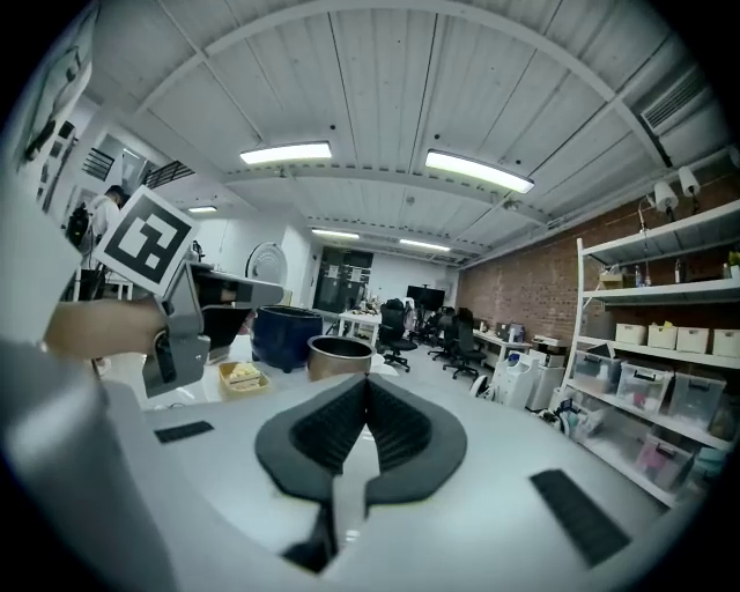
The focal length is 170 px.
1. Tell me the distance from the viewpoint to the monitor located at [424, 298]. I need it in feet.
16.4 feet
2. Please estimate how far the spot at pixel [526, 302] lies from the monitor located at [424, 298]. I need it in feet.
9.1 feet
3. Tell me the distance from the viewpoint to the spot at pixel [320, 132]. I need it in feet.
5.4 feet
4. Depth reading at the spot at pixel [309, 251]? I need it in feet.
16.3 feet
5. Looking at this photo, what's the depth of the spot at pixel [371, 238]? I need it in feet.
15.6 feet
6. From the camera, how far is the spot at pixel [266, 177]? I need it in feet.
7.8 feet
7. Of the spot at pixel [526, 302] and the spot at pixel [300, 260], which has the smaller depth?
the spot at pixel [526, 302]
